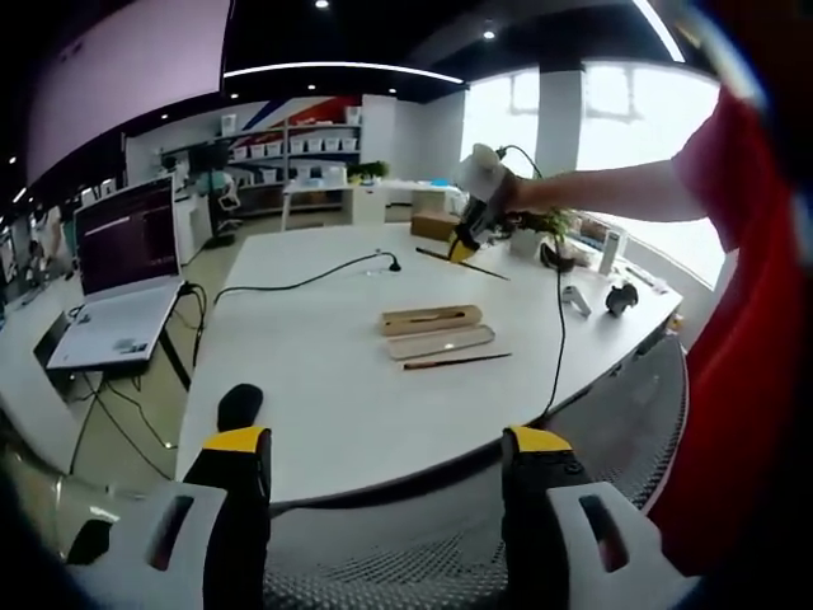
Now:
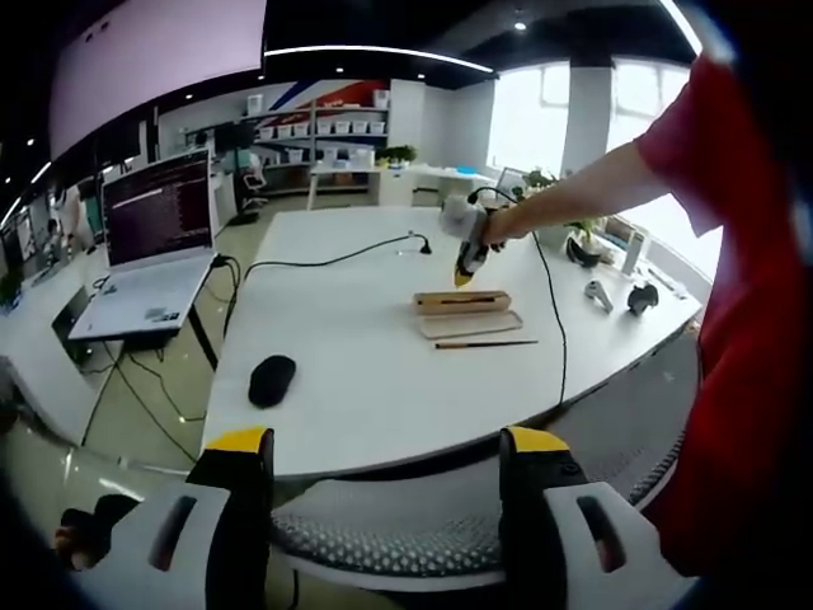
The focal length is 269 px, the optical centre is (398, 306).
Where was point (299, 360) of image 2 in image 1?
[266, 388]
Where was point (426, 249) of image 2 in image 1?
[394, 267]
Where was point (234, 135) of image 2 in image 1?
[208, 156]
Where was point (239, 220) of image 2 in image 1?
[215, 242]
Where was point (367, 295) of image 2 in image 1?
[335, 317]
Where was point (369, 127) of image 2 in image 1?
[341, 144]
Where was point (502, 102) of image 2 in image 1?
[473, 112]
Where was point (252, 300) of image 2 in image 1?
[221, 327]
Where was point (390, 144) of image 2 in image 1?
[362, 160]
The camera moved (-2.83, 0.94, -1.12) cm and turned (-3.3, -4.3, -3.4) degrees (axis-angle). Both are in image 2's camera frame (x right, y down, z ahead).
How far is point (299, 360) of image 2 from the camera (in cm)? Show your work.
In image 1: (266, 388)
Lens distortion: too large to triangulate
Estimated depth ≈ 43.7 cm
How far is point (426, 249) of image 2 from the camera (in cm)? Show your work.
In image 1: (394, 267)
Lens distortion: small
With the camera's turn undone = (394, 267) rotated by (3.3, 4.3, 3.4) degrees = (417, 251)
Disparity in x = 417 − 426 = -9 px, too small to triangulate
Estimated depth ≈ 83.8 cm
